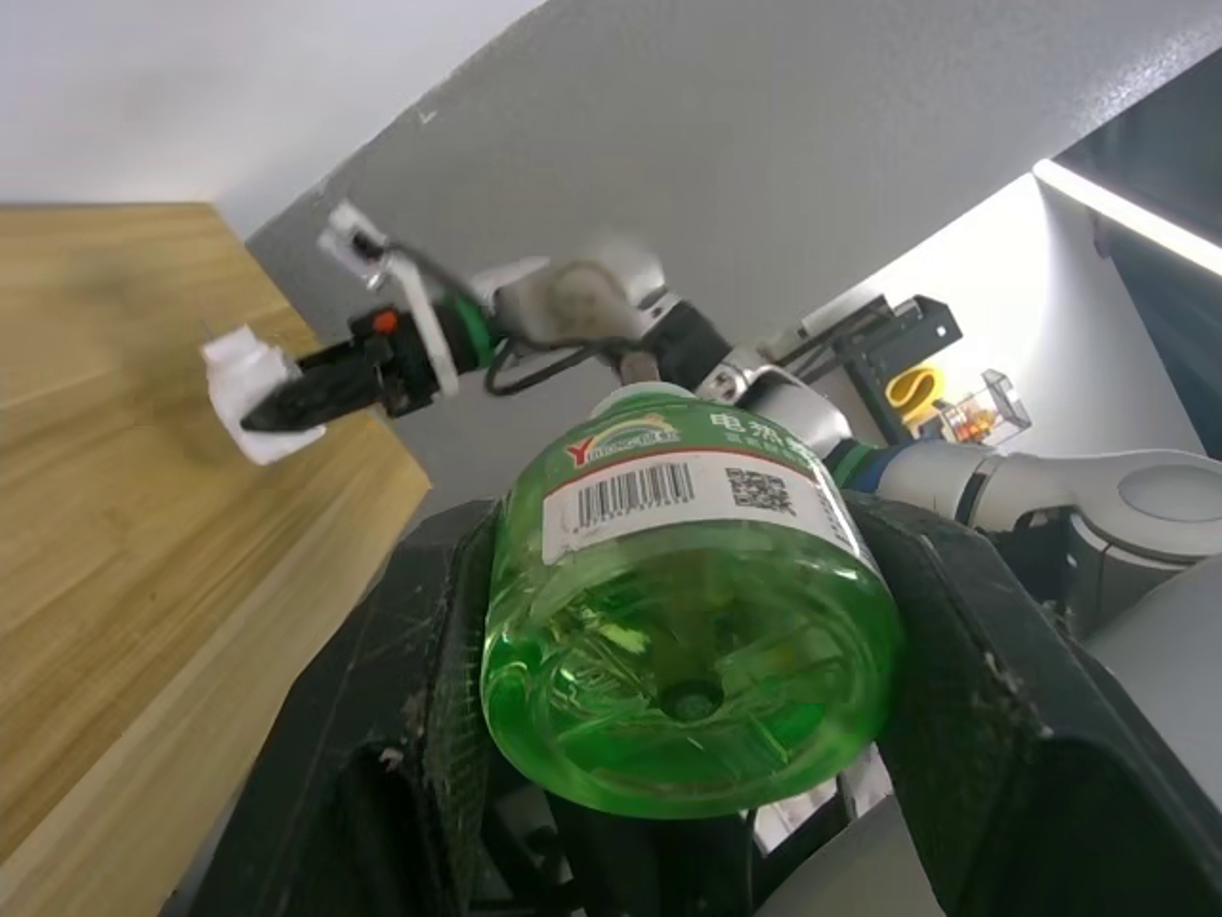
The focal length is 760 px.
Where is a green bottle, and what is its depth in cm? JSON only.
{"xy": [694, 640], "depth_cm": 7.2}
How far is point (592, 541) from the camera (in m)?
0.067
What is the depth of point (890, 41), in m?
0.736
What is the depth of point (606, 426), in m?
0.083
